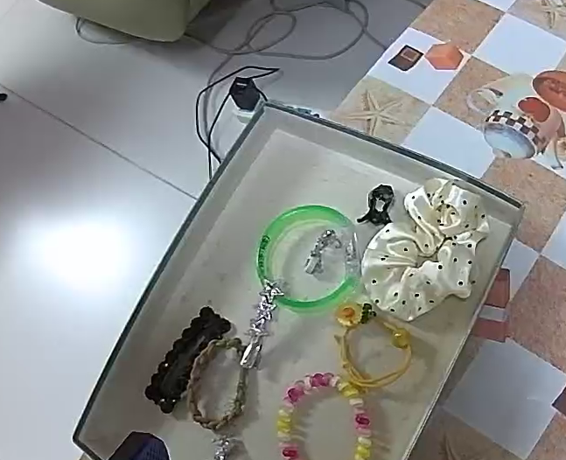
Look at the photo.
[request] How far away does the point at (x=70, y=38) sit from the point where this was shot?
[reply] 148.1cm
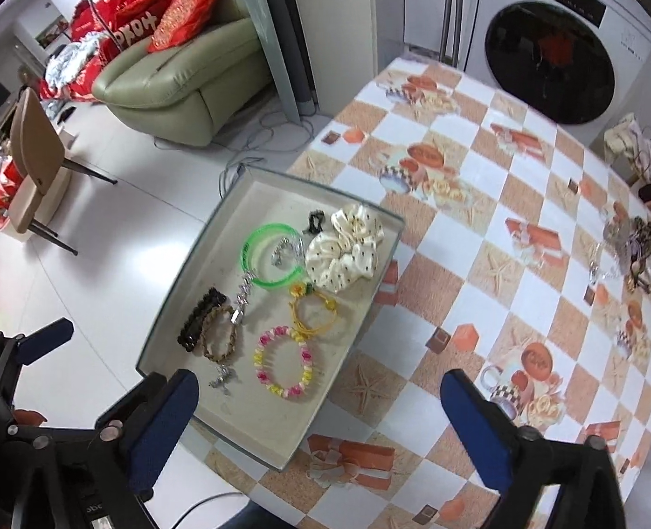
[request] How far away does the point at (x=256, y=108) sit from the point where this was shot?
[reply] 121.5cm
